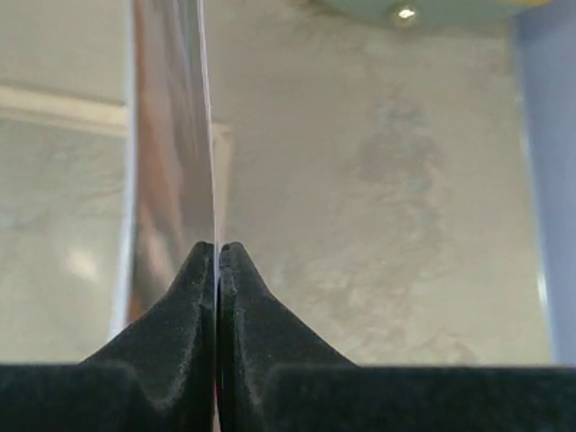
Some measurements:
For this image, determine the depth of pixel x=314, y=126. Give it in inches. I'd estimate 21.9 inches.
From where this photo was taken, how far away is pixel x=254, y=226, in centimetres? That's 52.3 centimetres.
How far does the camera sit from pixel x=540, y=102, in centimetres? About 67.0 centimetres from the camera.
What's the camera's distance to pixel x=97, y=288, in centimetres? The camera is 46.9 centimetres from pixel x=97, y=288.
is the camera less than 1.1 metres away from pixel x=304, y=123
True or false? True.
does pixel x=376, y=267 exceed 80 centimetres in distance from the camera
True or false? False.
